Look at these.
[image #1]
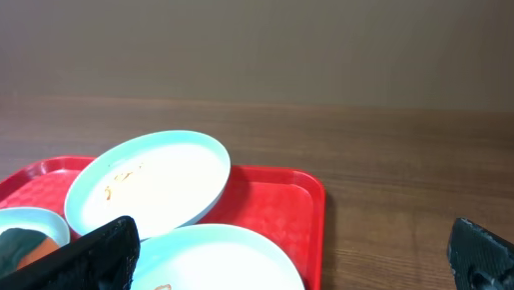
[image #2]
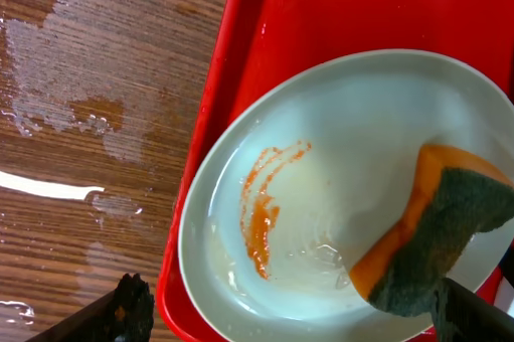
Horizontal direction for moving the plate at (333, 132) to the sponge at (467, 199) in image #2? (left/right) right
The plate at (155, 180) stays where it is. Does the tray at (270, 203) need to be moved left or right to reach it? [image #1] left
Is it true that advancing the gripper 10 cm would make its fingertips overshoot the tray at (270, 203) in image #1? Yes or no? no
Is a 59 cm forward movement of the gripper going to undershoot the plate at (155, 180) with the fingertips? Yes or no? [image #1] no
